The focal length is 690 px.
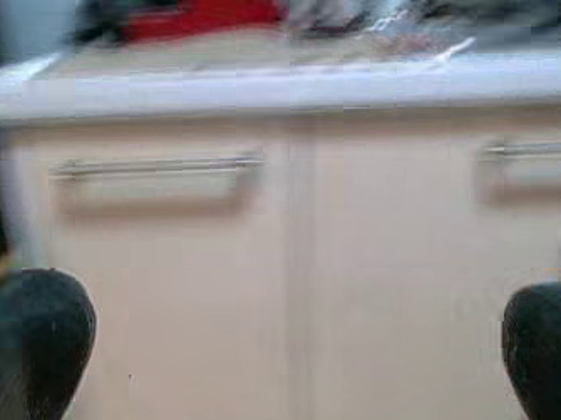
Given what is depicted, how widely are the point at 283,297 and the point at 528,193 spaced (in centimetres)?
27.9

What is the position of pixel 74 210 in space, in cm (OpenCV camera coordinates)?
(-22.2, 0.1, 72.6)

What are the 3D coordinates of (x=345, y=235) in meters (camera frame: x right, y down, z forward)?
(0.069, 0.028, 0.737)

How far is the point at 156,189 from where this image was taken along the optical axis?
0.717 m

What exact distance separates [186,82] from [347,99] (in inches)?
6.21

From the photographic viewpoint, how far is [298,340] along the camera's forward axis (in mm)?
779

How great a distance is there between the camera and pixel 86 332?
0.322 ft

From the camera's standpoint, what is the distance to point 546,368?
0.091 m

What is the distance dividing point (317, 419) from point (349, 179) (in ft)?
0.986

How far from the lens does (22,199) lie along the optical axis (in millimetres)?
722

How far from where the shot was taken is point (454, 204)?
725 millimetres

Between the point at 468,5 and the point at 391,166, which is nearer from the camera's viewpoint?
the point at 391,166

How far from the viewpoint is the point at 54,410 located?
0.299 feet

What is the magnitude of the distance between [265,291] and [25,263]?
0.269 meters

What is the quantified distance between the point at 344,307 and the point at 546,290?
68.0 cm

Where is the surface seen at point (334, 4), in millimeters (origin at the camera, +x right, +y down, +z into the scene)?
(81, -315, 1071)

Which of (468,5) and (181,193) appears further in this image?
(468,5)

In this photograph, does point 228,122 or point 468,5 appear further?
point 468,5

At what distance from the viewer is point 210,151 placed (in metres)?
0.704

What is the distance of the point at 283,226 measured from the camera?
0.733m

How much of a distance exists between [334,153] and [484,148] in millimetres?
151
